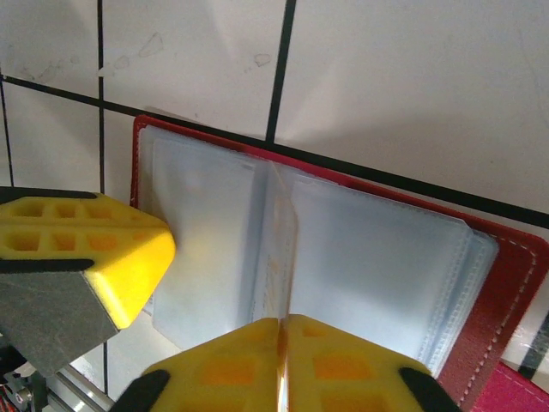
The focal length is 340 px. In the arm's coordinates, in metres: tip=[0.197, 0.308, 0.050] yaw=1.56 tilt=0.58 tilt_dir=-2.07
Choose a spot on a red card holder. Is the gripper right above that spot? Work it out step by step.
Red card holder: at (521, 265)
Spot straight below the gripper: (322, 294)
Error right in the picture ≈ 0.056 m
Error up in the picture ≈ 0.018 m
Picture right, in the arm's axes = (cos(yaw), sin(yaw)) = (cos(1.56), sin(1.56)) = (0.011, 1.000)
Picture up, in the arm's axes = (-sin(yaw), cos(yaw)) = (-1.000, 0.011)
Move = error right × picture right + error up × picture up = 0.056 × (0.011, 1.000) + 0.018 × (-1.000, 0.011) = (-0.017, 0.056) m
New position = tip + move = (0.197, 0.308) + (-0.017, 0.056) = (0.180, 0.364) m
Length of the move = √((-0.017)² + 0.056²) = 0.059 m
Lined up (within 0.02 m)? 0.059 ≥ 0.02, so no
